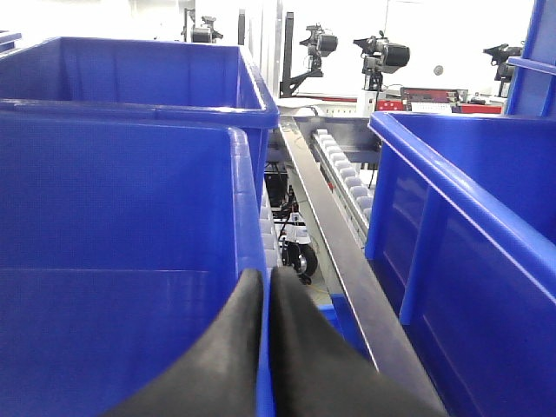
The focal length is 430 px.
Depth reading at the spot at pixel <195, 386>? 64 millimetres or so.
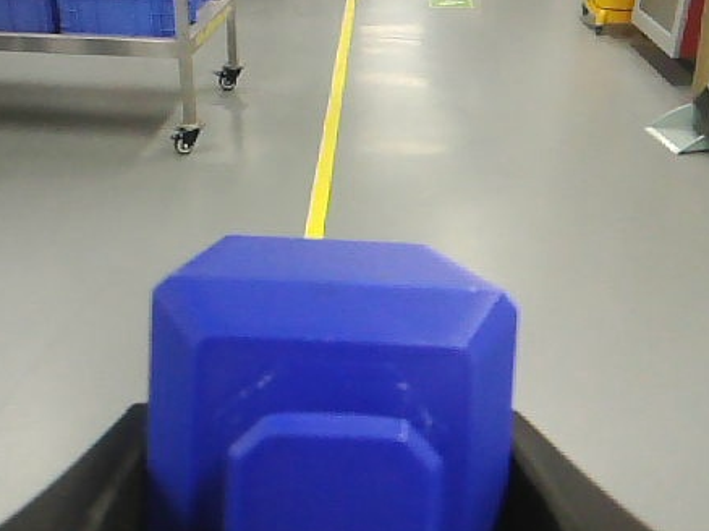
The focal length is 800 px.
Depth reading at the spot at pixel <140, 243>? 2265 millimetres or so.
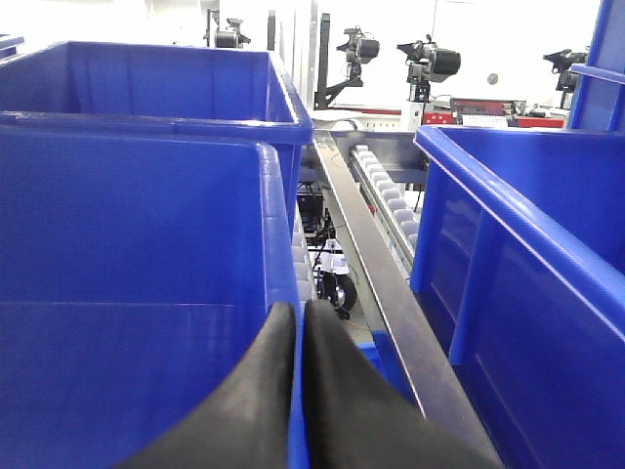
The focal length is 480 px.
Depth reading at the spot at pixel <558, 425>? 272 millimetres or so.
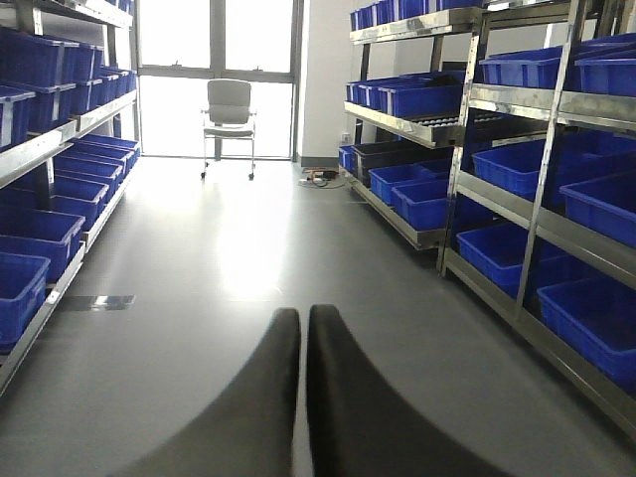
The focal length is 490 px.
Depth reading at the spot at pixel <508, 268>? 2004 millimetres or so.
